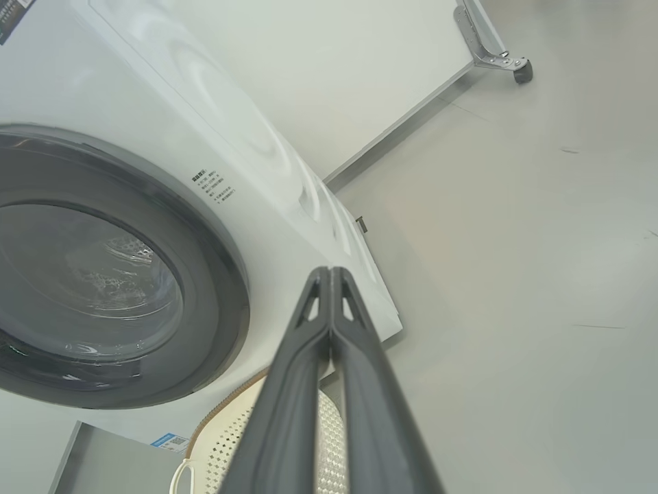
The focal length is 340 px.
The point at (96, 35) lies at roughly 335mm from the camera.
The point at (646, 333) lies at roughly 424mm from the camera.
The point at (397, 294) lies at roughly 745mm from the camera.
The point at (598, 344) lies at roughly 449mm from the camera.
